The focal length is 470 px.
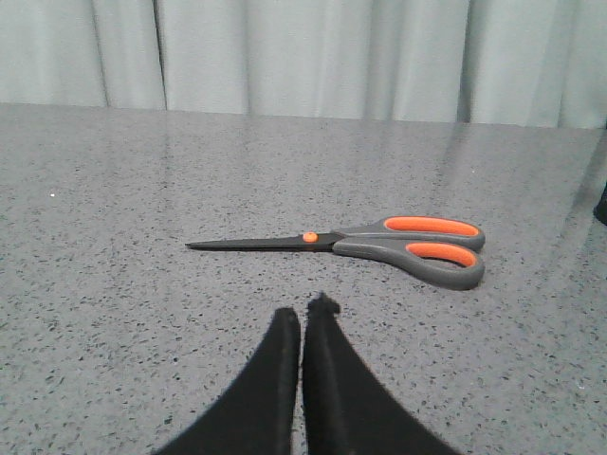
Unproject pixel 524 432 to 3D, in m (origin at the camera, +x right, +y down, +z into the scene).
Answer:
(0.090, 0.092, 0.194)

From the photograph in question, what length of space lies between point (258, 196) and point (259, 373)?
1.020ft

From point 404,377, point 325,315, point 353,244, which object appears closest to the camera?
point 325,315

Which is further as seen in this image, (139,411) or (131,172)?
(131,172)

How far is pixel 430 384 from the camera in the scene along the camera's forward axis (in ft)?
0.702

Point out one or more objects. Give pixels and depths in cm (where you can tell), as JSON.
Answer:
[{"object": "whole scissors", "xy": [398, 246], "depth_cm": 30.6}, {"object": "bucket", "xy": [602, 201]}]

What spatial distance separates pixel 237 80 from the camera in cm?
60.5

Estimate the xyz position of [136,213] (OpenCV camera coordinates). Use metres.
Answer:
(-0.124, 0.004, 0.346)

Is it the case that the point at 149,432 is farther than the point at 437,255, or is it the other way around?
the point at 437,255

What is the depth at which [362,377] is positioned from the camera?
82 millimetres

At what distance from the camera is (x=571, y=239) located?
0.356m

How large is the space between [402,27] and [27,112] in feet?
1.547

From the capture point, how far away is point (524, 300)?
27.9 centimetres

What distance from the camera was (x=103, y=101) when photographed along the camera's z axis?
23.58 inches

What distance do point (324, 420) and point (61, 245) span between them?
27.7cm

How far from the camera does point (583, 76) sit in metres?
0.692

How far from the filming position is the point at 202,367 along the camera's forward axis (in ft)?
0.699

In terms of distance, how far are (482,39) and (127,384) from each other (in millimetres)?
616
